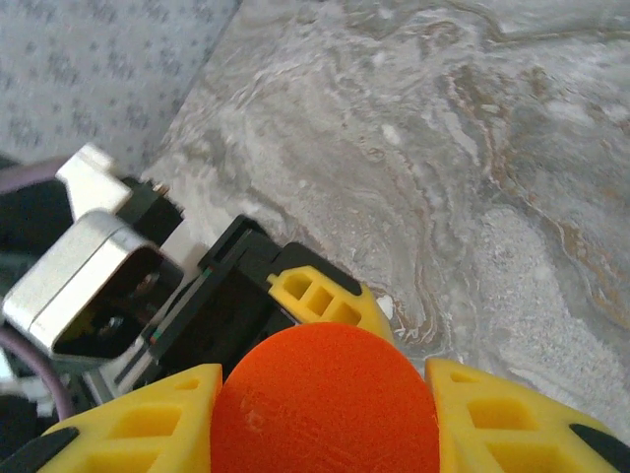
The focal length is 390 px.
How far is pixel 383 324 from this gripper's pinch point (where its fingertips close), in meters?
0.07

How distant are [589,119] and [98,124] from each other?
698 millimetres

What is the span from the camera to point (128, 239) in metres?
0.12

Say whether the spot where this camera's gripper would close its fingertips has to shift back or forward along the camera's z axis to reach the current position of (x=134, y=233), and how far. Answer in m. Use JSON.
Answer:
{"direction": "forward", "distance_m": 0.026}

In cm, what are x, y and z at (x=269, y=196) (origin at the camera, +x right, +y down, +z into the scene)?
(-5.8, -5.0, 47.4)

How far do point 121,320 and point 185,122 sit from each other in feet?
1.94

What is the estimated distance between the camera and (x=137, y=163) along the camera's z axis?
726 mm

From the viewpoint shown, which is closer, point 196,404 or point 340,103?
point 196,404

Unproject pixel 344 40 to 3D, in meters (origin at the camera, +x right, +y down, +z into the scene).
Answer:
(0.036, -0.253, 0.494)

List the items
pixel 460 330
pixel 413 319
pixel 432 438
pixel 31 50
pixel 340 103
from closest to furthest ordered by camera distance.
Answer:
pixel 432 438 → pixel 460 330 → pixel 413 319 → pixel 340 103 → pixel 31 50

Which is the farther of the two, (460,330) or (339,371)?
(460,330)

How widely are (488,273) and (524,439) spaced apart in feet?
0.87

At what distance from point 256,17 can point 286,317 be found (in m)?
0.60

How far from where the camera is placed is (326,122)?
46.2cm

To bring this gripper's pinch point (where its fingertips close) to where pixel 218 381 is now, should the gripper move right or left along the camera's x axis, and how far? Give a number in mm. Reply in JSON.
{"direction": "left", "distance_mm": 23}

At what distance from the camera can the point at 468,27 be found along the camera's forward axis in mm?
393

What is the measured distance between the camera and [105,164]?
5.34 inches

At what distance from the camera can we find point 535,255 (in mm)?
289

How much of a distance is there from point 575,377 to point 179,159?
0.58 meters

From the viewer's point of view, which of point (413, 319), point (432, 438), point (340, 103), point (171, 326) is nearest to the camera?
point (432, 438)

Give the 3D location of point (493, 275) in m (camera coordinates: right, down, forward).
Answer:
(0.139, 0.030, 0.300)

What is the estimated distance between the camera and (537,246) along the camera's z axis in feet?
0.95

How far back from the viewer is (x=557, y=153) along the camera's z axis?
0.998 feet

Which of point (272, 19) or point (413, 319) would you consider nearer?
point (413, 319)

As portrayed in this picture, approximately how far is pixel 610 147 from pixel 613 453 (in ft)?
1.00

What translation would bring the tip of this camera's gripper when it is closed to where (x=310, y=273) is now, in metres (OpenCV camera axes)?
(-0.003, -0.020, 0.069)

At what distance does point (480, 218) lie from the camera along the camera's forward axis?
321 millimetres
